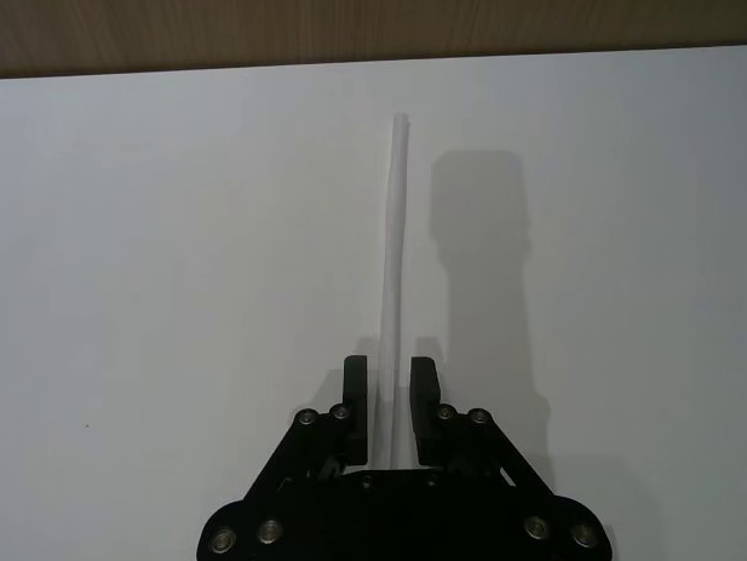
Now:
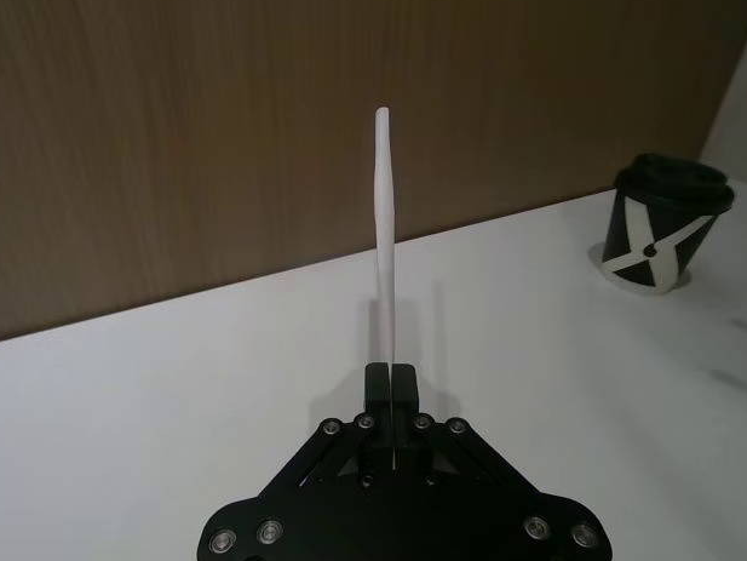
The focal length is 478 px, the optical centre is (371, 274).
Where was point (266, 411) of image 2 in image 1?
[409, 201]
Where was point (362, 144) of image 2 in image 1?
out of view
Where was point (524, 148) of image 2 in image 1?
out of view
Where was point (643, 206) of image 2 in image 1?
out of view
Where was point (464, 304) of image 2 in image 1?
[669, 134]
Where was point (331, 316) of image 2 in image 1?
[494, 113]
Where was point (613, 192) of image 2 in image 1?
out of view
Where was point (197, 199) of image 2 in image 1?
out of view
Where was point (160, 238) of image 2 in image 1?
out of view
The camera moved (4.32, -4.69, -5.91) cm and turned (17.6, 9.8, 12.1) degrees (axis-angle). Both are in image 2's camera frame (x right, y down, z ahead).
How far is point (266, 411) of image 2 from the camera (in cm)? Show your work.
In image 1: (409, 201)
Lens distortion: small
Corrected for the turn = (409, 201) rotated by (-17.6, -9.8, -12.1) degrees = (326, 351)
Shift in x = 326 − 266 = 60 px
Pixels from centre = 326 − 371 = -45 px
Depth = (focal length × move right − pixels from centre × move ahead) / shift = (478 × 4.32 − (-45) × (-5.91)) / 60 = (2064.96 − 265.95) / 60 = 1799.01 / 60 = 30.0 cm
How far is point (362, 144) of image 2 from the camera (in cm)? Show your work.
In image 1: out of view, so can't triangulate
Depth by eye ≈ 41.7 cm
